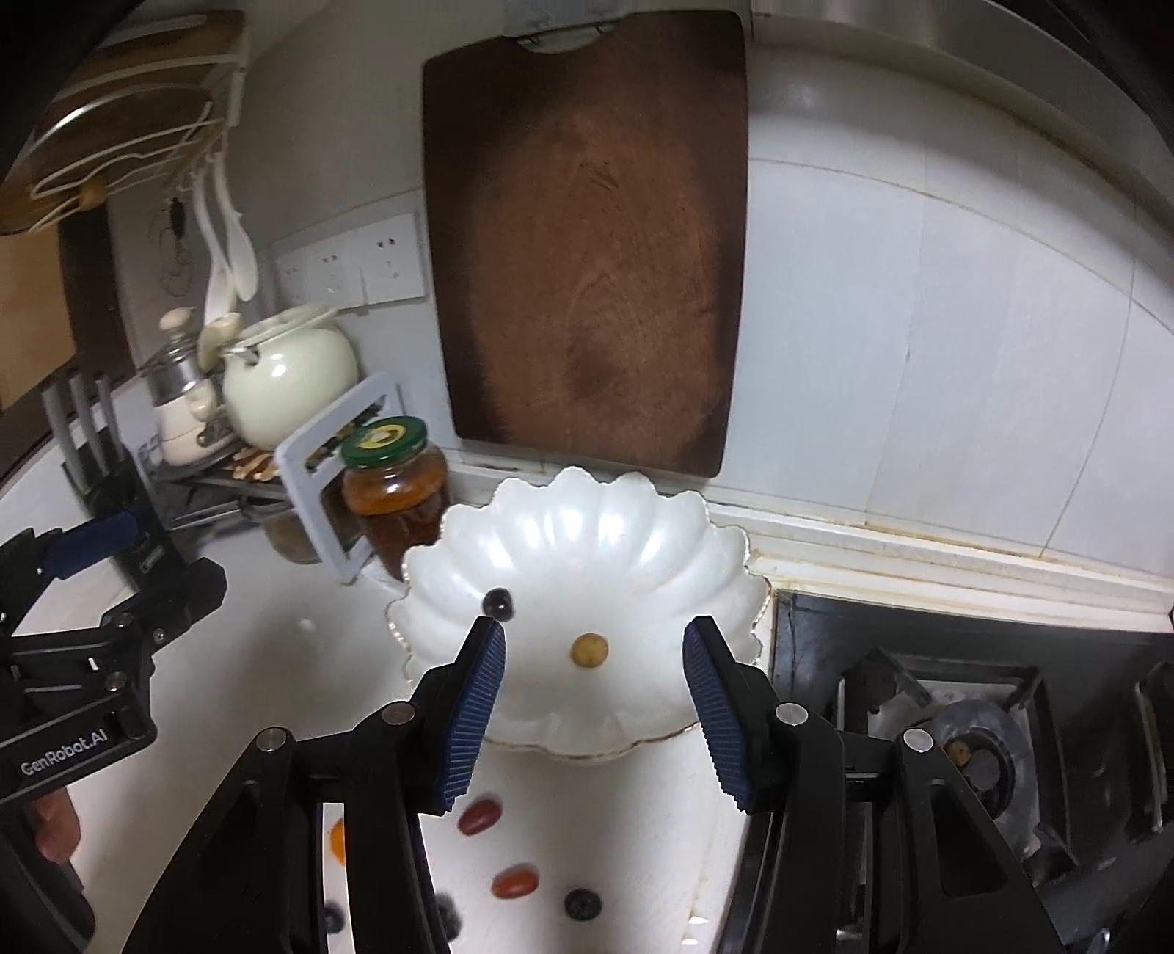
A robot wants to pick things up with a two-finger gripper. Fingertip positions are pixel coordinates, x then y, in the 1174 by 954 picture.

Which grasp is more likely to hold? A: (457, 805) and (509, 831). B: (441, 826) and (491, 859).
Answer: A

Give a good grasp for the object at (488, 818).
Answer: [[465, 800], [500, 840]]

